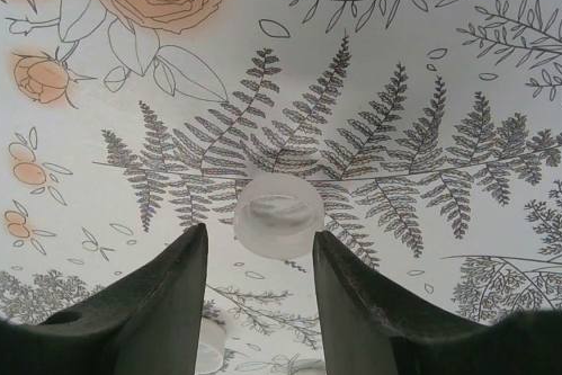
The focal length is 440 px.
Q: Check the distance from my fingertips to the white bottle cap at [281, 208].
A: 2.0cm
